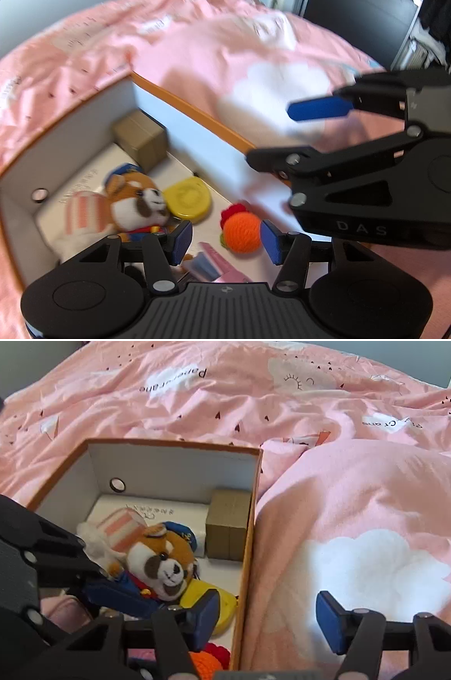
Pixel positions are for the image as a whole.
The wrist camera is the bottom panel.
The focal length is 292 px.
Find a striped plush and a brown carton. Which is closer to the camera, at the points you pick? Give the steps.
Striped plush: pixel (118, 525), depth ≈ 26.4 cm
Brown carton: pixel (227, 518), depth ≈ 29.9 cm
Depths: 26.4 < 29.9
Answer: striped plush
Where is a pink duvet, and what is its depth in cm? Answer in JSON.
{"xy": [351, 498], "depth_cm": 26.6}
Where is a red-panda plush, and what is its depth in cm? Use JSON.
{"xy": [160, 560], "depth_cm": 25.0}
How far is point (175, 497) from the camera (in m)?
0.346
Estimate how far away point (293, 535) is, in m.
0.265
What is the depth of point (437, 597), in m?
0.162
